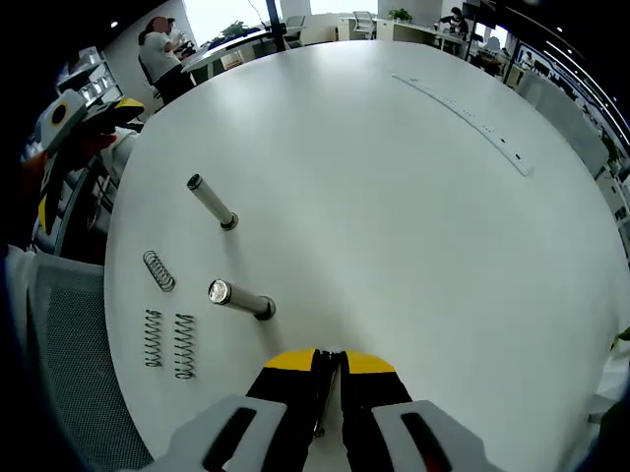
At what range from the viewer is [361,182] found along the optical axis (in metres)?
0.17

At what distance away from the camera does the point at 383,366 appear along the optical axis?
0.09 meters

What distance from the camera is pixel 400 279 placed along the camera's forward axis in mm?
140

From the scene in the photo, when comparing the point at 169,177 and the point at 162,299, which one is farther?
the point at 169,177

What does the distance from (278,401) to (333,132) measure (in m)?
0.24

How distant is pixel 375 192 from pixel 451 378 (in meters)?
0.16

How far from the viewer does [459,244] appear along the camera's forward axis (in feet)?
0.48

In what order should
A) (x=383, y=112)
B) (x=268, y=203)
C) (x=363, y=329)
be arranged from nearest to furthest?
1. (x=363, y=329)
2. (x=268, y=203)
3. (x=383, y=112)

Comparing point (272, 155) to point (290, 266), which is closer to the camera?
point (290, 266)

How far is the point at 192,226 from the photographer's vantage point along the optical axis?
17.4cm

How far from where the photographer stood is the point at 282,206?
0.17 meters

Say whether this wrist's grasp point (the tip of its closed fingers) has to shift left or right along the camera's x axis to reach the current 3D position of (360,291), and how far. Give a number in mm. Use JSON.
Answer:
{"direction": "right", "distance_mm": 21}

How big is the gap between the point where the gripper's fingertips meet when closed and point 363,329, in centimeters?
2.5

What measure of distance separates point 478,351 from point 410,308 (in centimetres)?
7.0

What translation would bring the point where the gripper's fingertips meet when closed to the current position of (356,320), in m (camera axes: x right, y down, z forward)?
(0.017, -0.017, 0.008)

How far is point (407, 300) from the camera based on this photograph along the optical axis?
0.14m

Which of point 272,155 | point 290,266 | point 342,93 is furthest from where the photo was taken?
point 342,93

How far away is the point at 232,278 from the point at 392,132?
223mm

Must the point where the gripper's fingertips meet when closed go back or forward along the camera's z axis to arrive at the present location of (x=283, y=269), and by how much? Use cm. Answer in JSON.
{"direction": "forward", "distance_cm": 2.5}

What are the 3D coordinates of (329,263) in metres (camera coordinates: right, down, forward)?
(0.003, 0.008, 0.150)

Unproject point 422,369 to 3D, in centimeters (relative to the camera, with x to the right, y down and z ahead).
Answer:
(6.7, 8.0, 11.5)

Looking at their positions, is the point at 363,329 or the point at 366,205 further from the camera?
the point at 366,205

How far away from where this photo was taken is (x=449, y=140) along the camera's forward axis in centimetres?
19.5

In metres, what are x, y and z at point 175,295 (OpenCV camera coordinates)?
(-0.133, 0.038, 0.149)

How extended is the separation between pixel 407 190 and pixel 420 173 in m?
0.03

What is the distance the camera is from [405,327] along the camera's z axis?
0.13 m

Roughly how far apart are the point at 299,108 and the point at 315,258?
0.720 feet
